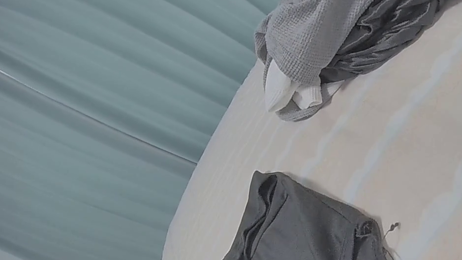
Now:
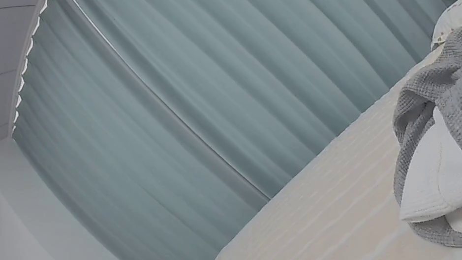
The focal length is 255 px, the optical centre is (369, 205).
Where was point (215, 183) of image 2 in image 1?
[143, 167]
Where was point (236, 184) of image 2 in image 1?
[163, 160]
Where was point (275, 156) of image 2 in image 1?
[190, 121]
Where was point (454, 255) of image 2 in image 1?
[304, 123]
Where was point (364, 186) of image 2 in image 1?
[262, 112]
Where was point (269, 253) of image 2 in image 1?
[207, 195]
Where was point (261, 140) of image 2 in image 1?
[173, 110]
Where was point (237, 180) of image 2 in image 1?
[163, 157]
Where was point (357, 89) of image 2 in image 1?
[252, 36]
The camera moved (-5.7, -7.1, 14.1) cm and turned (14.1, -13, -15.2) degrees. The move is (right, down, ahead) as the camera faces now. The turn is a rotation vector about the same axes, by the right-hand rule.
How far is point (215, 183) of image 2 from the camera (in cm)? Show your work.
In image 1: (143, 167)
Lens distortion: too large to triangulate
Depth ≈ 149.3 cm
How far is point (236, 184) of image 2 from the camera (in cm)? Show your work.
In image 1: (163, 160)
Lens distortion: too large to triangulate
Depth ≈ 150.5 cm
